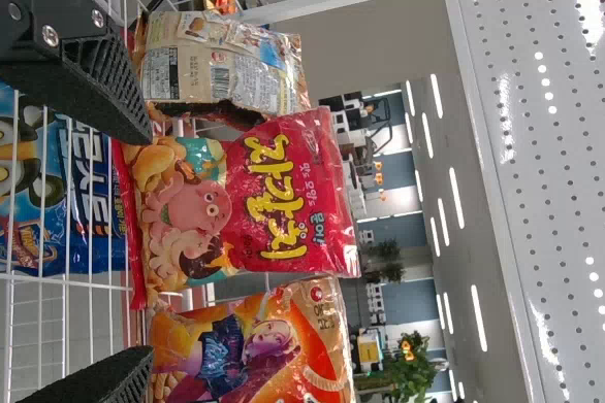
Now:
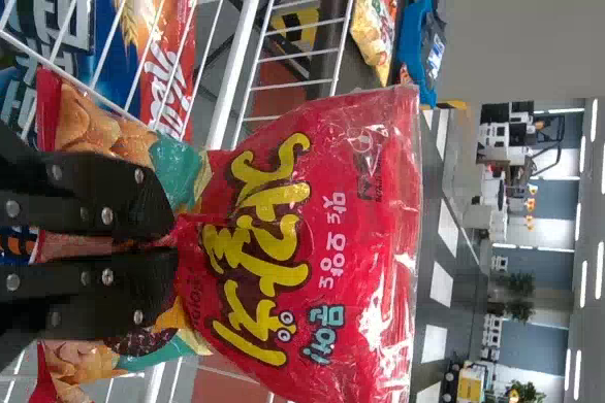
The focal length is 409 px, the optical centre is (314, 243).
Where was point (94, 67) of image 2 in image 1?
hidden
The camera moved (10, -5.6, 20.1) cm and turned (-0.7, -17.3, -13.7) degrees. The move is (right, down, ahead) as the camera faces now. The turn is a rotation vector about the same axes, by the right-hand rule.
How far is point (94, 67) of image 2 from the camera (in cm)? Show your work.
Same point in image 1: hidden, so can't triangulate
Depth by eye ≈ 26.4 cm
